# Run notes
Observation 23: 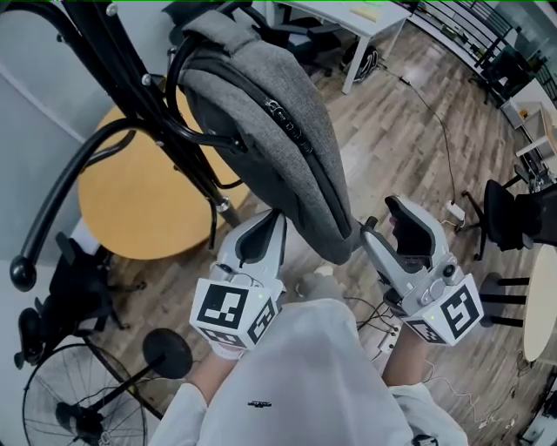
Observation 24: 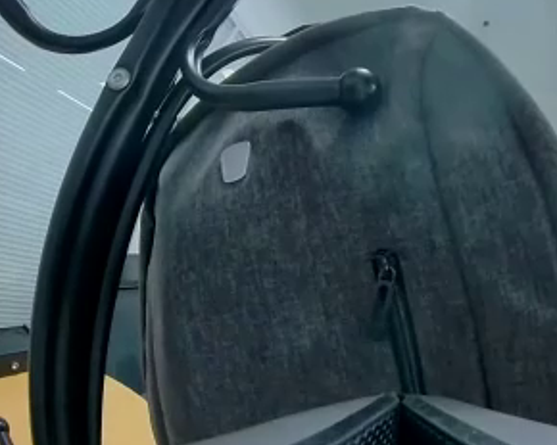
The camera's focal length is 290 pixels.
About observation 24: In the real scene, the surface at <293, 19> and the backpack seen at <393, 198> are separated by two hundred thirteen centimetres, point to point.
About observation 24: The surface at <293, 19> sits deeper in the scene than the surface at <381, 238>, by one hundred sixty-seven centimetres.
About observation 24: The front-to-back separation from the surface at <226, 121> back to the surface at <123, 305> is one hundred six centimetres.
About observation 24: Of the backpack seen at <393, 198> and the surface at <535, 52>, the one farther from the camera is the surface at <535, 52>.
